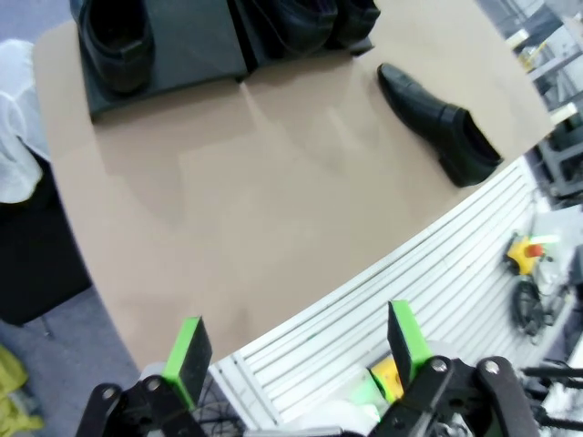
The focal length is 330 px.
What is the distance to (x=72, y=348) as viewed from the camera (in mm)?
1039

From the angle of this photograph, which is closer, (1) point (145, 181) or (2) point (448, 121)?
(1) point (145, 181)

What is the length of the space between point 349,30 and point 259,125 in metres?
0.191

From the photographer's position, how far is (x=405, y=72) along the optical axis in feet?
1.910

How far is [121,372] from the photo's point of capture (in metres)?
1.086

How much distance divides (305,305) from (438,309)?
38.6 centimetres

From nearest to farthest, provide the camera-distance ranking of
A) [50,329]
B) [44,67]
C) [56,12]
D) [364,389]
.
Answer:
[44,67] → [364,389] → [50,329] → [56,12]

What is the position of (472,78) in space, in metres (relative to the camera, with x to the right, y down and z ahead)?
(0.427, -0.348, 0.658)

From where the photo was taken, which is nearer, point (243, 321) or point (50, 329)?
point (243, 321)

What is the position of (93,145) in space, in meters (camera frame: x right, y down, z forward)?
(-0.273, -0.107, 0.383)

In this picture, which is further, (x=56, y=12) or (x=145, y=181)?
(x=56, y=12)

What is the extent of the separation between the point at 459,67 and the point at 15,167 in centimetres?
119.6

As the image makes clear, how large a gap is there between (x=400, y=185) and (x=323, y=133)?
15.1 cm

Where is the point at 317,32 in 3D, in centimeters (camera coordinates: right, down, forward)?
(2.9, -23.5, 35.8)

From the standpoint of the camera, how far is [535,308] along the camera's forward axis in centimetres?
73.0

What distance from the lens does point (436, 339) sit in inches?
25.51

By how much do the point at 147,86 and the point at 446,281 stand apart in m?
0.686

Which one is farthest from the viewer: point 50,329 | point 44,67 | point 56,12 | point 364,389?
point 56,12

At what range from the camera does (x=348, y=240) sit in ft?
1.547

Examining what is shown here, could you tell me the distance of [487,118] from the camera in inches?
25.34

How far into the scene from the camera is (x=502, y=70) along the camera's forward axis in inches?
28.56

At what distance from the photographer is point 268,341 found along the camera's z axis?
1.788 feet

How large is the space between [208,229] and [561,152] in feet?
8.935
